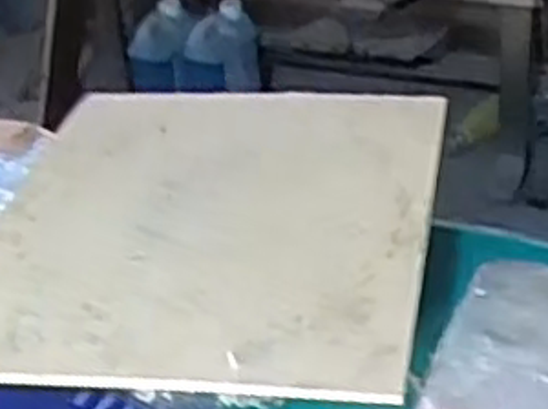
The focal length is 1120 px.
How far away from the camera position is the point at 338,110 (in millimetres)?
697

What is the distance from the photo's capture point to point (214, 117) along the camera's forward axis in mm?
725

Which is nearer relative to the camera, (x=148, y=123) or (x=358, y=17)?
(x=148, y=123)

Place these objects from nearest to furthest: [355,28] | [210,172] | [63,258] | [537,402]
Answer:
[537,402], [63,258], [210,172], [355,28]

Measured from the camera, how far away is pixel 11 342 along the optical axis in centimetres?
53.8

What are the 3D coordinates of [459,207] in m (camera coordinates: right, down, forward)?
(0.344, 0.005, 2.065)

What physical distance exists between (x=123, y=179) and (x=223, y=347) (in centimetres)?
17.5

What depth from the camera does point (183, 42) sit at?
2.415 meters

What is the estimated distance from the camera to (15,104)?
8.561 feet

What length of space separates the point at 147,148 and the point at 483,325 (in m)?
0.254

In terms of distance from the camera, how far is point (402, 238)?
1.896ft

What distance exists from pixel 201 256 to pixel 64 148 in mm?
143

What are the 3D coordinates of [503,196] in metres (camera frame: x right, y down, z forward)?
(0.435, -0.016, 2.107)

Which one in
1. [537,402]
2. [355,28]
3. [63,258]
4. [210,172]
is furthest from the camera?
[355,28]

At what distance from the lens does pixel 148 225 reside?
61.2 cm

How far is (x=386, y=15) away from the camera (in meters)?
2.343

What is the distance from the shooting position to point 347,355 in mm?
502

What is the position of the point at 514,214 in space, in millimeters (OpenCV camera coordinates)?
(452, 19, 2087)

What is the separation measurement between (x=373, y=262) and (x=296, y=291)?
0.149 feet

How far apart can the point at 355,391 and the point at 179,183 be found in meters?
0.215

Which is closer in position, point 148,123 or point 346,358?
point 346,358

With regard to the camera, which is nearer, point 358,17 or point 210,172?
point 210,172

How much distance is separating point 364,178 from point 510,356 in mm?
152
